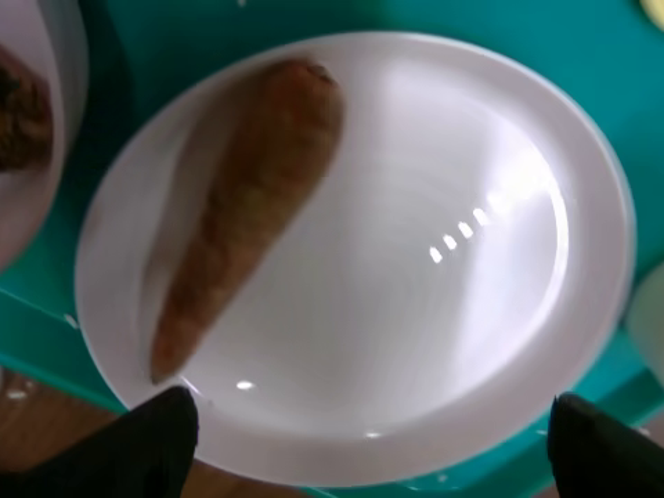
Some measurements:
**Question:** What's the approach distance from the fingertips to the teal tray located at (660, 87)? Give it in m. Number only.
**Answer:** 0.088

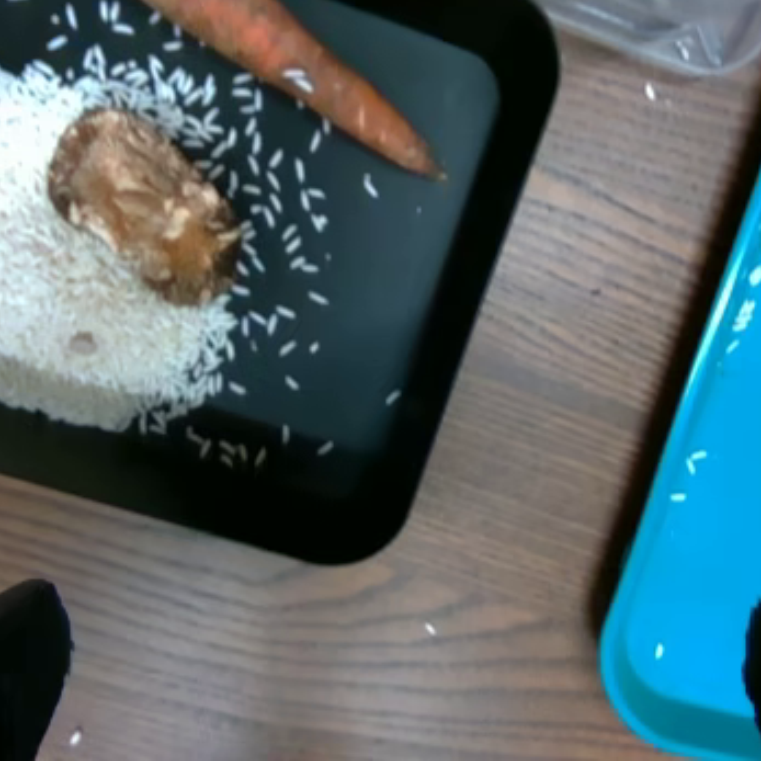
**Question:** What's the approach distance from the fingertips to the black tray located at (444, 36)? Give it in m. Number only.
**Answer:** 0.193

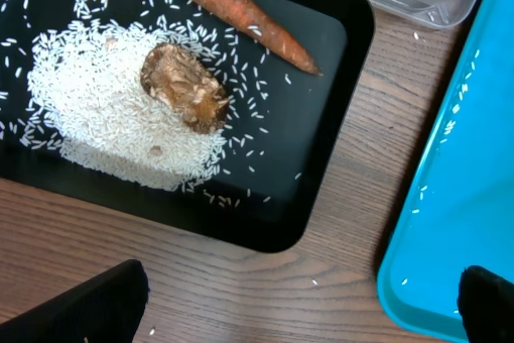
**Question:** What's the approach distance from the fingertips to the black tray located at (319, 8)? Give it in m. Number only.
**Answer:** 0.193

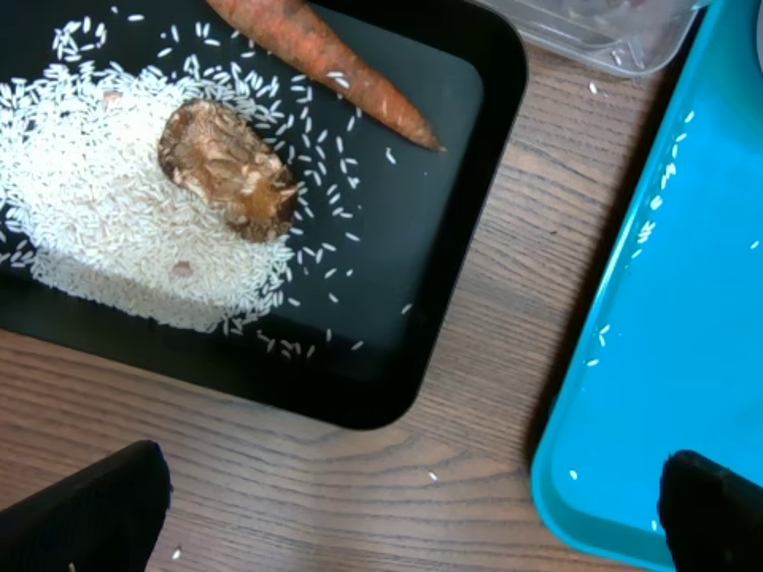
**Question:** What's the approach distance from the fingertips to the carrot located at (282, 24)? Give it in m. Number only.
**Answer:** 0.172

